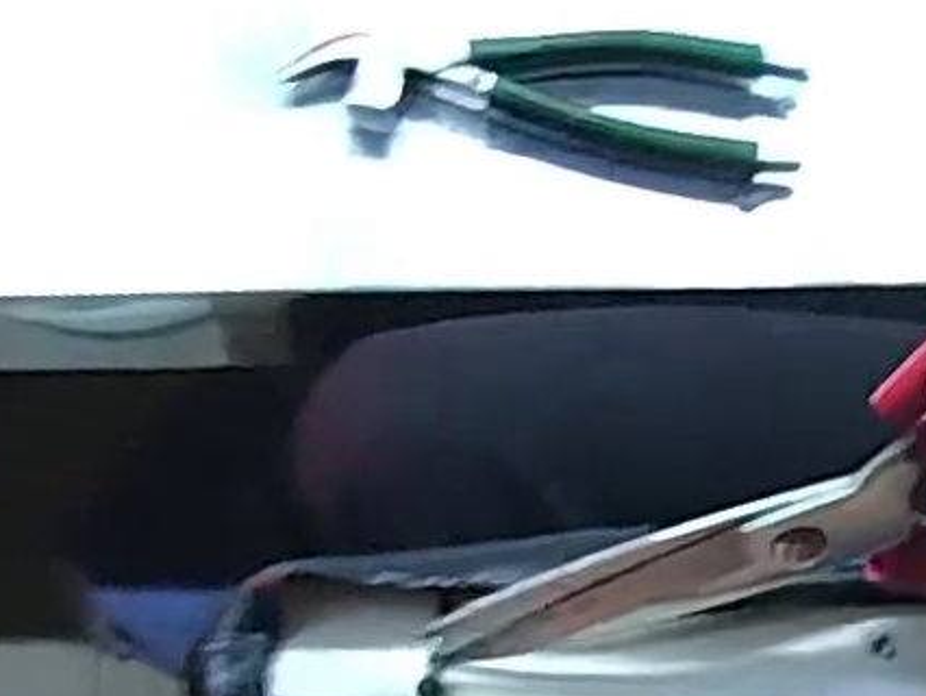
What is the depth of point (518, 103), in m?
0.483
